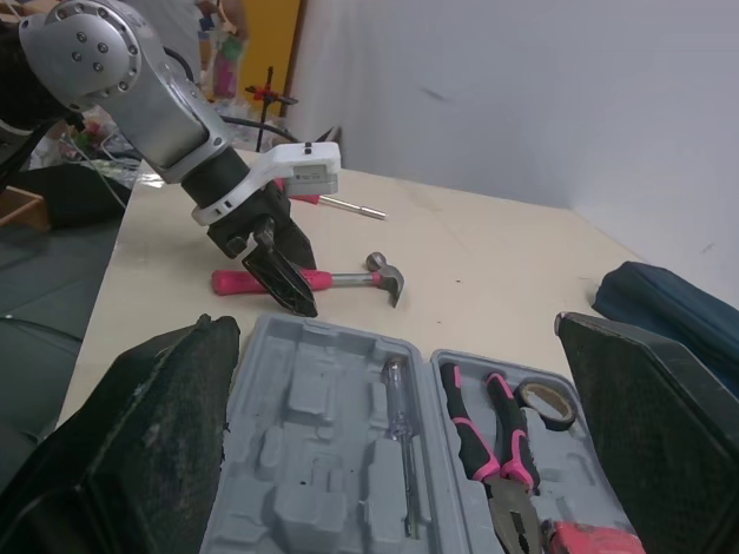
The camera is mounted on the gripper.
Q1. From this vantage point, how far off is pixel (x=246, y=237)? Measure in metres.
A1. 0.347 metres

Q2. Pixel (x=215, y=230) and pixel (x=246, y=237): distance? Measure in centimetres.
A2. 2.3 centimetres

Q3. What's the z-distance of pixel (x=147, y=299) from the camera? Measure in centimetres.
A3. 32.6 centimetres

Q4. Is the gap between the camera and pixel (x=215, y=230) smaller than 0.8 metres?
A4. yes

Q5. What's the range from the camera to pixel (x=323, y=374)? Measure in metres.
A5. 0.292 metres

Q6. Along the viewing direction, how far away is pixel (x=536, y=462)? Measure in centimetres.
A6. 27.7 centimetres

